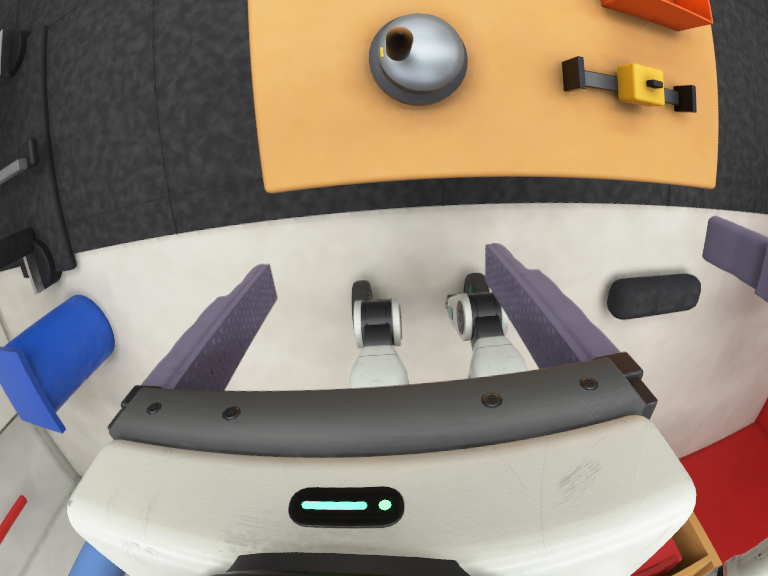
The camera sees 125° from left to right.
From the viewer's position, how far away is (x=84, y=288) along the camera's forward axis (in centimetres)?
129.3

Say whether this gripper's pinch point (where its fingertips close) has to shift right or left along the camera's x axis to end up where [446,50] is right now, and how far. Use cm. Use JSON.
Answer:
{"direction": "right", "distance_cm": 6.0}

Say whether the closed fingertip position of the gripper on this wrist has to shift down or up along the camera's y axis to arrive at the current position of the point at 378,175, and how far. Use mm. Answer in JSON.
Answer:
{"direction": "up", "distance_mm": 110}

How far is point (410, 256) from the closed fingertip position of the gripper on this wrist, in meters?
1.039

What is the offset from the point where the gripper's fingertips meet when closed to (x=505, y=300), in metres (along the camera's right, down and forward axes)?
(0.064, 0.016, -0.040)

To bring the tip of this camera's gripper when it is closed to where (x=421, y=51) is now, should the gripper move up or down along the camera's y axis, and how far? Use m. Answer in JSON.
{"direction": "up", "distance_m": 0.203}

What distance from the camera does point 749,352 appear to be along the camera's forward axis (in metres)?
1.474

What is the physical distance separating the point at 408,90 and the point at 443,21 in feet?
0.256

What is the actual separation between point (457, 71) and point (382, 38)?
7.5 centimetres

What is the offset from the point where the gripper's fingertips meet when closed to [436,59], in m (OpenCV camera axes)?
(0.051, -0.196, 0.061)

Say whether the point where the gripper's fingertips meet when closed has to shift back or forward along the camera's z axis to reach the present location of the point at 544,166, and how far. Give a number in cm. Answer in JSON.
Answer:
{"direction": "forward", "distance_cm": 14.5}

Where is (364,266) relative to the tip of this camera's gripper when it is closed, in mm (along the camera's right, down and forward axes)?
(-66, -67, 1045)

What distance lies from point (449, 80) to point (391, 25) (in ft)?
0.248

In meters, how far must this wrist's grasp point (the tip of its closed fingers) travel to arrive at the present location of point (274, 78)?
0.265

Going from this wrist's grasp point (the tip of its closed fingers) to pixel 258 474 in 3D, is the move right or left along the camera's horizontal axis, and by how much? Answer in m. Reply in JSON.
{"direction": "left", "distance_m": 0.020}

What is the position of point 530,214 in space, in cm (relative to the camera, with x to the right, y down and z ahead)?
(52.6, -26.4, 116.9)

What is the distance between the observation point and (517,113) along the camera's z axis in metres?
0.331

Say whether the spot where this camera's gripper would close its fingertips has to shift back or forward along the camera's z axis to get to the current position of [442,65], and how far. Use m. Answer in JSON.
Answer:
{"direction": "forward", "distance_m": 0.063}

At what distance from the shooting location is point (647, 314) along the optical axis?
1.186m

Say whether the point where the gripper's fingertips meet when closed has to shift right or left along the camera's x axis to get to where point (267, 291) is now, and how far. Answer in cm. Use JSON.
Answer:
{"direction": "left", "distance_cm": 6.4}
